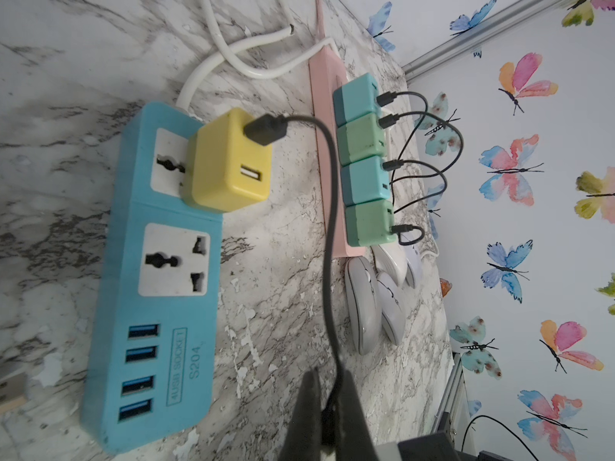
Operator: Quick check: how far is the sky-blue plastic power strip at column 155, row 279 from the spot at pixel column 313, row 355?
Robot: 172 mm
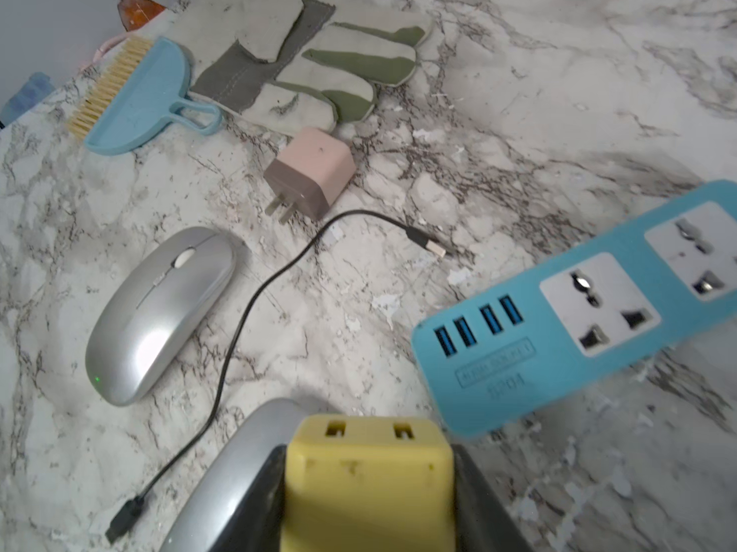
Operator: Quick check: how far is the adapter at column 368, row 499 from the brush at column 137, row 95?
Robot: 363 mm
